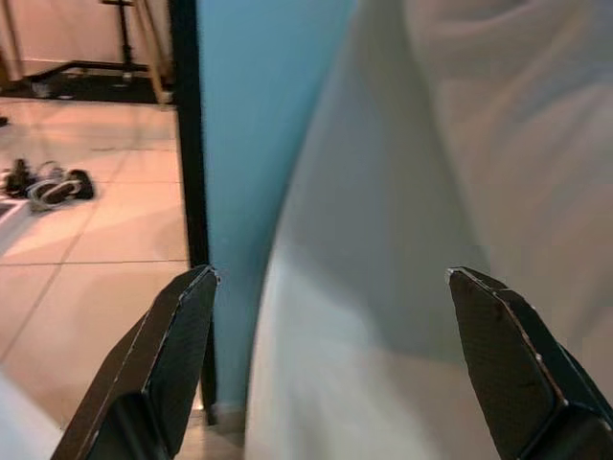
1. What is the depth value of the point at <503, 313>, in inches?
3.3 in
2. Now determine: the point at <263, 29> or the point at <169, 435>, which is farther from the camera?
The point at <263, 29>
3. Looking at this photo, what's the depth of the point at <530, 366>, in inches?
2.9 in
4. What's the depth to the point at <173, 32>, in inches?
15.7 in
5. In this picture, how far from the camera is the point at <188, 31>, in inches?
15.7 in
